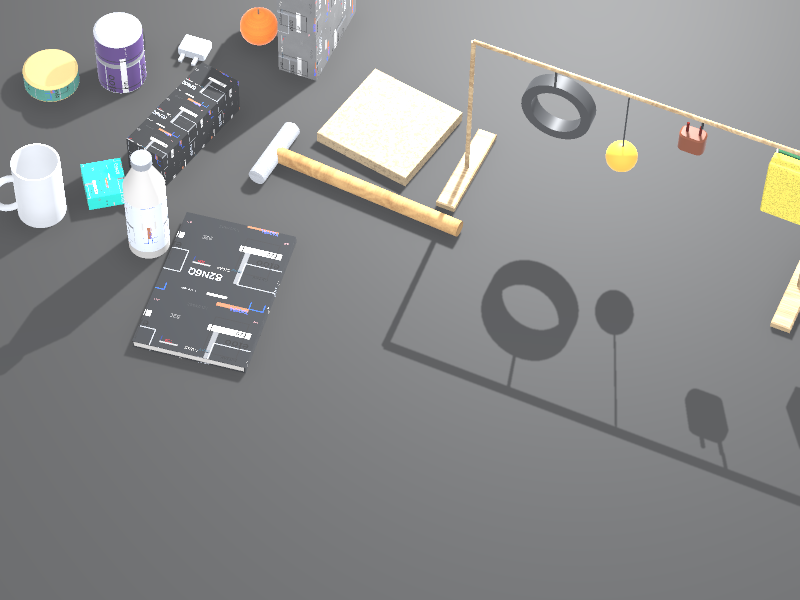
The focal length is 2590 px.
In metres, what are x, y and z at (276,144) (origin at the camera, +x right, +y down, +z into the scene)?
(-0.186, -0.234, 3.888)

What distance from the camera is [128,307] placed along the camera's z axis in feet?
12.24

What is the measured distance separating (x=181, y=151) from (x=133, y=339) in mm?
334

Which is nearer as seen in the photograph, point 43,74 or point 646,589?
point 646,589

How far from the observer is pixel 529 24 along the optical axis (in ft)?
13.39

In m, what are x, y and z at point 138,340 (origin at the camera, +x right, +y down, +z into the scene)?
(-0.372, 0.058, 3.678)

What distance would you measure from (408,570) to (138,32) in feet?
3.19

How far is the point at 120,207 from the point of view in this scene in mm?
3843

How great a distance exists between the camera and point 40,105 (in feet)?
13.00

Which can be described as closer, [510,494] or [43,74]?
[510,494]

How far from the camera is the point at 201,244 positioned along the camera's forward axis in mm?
3785

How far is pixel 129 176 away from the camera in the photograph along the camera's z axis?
367.5 centimetres

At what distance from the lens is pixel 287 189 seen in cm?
386.9

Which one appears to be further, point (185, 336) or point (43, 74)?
point (43, 74)

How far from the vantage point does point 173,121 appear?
386.0 centimetres

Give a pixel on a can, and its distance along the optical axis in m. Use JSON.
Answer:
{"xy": [119, 52], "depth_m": 3.903}

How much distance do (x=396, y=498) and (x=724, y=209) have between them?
71.1cm

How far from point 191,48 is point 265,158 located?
0.857 ft

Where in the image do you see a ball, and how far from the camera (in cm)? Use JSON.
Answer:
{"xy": [621, 156], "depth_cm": 369.2}
